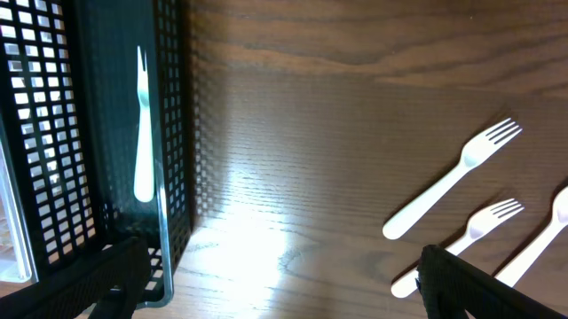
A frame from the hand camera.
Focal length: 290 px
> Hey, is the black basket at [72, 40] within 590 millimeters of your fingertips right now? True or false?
true
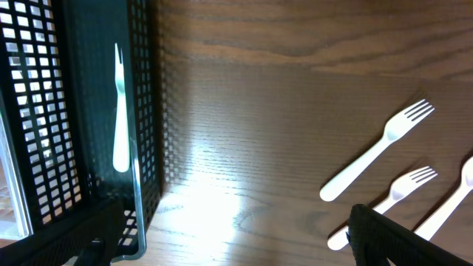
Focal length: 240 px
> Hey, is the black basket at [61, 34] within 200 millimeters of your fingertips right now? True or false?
false
